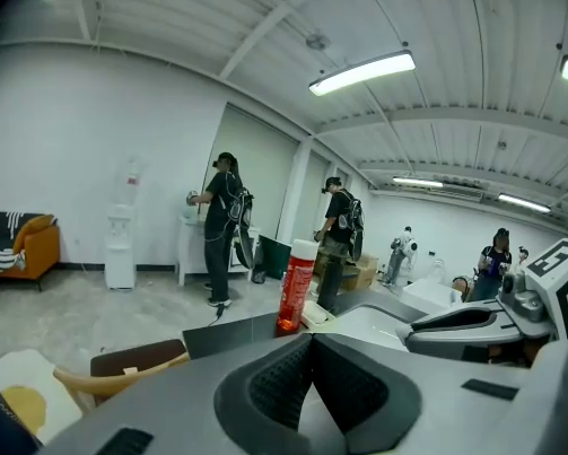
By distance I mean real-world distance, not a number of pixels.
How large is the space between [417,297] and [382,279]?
9.488 ft

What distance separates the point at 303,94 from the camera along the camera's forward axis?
7.557ft

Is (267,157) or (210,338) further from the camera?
(267,157)

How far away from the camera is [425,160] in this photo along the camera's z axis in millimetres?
2788

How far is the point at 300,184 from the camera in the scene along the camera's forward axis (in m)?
3.376

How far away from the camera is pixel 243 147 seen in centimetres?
270.6

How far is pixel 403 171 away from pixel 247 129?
3.297 meters

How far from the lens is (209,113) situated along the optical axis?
2.180 metres

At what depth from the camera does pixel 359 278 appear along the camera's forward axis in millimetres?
2669

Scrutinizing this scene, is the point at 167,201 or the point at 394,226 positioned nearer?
the point at 167,201

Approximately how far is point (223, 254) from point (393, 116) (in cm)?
284.4

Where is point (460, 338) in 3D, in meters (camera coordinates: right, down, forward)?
(0.139, 0.086, 0.075)

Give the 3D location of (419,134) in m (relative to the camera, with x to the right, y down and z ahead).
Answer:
(2.150, -1.631, 2.157)

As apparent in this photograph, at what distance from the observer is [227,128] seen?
248.7 centimetres

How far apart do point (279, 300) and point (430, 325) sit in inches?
81.74

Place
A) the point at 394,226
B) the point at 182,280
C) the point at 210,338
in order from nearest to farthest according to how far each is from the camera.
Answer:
the point at 210,338
the point at 182,280
the point at 394,226

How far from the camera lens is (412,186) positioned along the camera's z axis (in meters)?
3.887

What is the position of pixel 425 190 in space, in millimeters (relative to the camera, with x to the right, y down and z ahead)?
(3678, -1118, 3614)

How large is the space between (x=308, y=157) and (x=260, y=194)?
1407 mm

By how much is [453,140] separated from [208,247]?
3.769 meters

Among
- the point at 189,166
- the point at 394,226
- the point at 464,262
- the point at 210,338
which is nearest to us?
the point at 210,338

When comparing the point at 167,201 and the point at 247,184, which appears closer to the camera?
the point at 167,201

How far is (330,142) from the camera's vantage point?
3.385 meters
